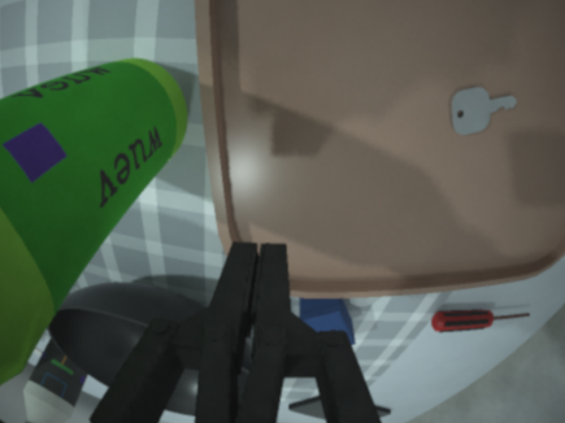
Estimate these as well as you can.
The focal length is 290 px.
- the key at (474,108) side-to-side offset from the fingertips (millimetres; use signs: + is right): 100
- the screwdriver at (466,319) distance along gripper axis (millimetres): 41
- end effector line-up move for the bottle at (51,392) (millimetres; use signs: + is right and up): -229, -197
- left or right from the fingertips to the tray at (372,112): right
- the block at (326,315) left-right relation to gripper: right
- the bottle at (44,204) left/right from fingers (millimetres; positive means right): -40
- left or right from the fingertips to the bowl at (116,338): left
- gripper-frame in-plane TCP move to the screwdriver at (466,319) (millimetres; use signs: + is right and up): 159, -113
